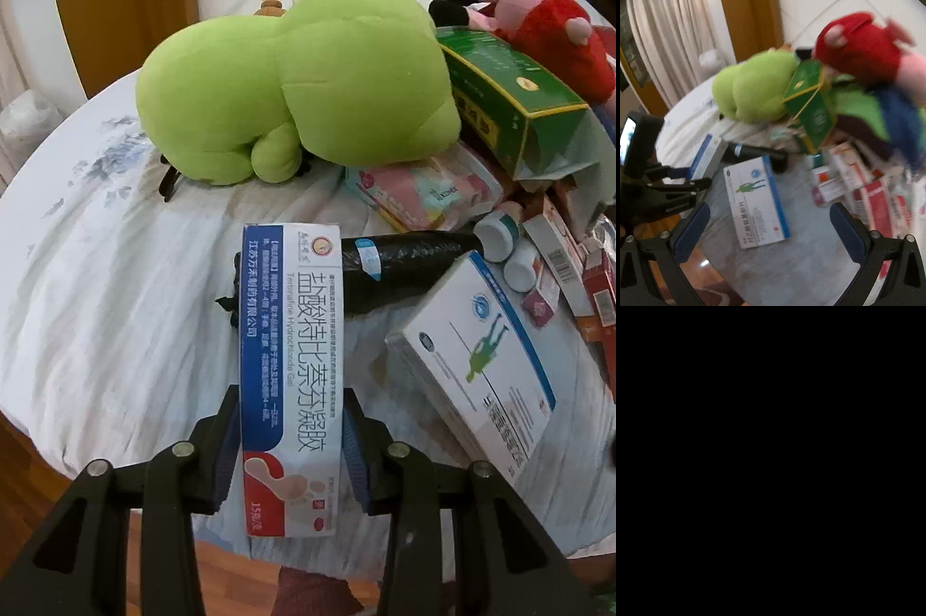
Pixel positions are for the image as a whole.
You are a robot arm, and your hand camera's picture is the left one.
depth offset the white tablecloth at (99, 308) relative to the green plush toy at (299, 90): 3.8 cm.
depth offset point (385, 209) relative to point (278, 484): 10.5 cm.
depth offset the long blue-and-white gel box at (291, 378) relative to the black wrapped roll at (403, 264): -5.6 cm.
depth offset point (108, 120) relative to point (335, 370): 18.0 cm.
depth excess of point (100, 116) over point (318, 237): 18.3 cm.
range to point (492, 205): 19.9 cm.
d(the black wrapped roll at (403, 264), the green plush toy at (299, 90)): 11.3 cm.
